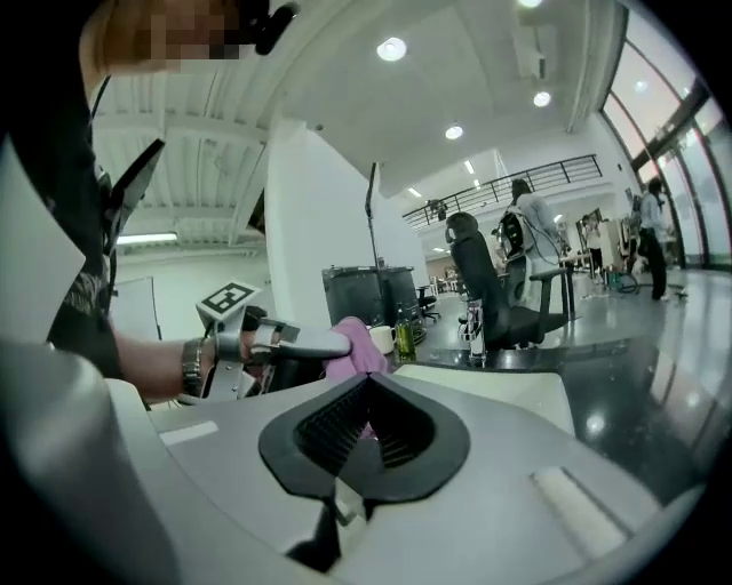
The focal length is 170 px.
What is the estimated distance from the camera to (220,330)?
5.39 inches

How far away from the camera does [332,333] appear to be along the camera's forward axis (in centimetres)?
19.2

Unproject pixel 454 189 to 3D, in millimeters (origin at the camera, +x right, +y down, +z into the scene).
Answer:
(2950, -3415, 5097)

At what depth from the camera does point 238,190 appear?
1992 millimetres

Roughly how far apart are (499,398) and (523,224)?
4.766 feet

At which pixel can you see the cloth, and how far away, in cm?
(358, 347), 20.2 cm

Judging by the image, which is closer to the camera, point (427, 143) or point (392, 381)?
point (392, 381)

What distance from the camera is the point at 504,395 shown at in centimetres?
26.6

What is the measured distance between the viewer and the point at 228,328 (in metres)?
0.142

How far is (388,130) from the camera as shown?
3633mm

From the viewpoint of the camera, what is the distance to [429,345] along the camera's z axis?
1.986 metres

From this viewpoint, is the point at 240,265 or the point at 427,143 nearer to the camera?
the point at 240,265

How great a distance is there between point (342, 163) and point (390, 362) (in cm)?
338.1

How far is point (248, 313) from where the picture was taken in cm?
17.1

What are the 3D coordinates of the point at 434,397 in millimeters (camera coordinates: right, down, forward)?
(30, 50, 69)

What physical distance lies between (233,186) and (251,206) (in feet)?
1.267

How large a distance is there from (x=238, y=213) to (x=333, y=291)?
2281mm
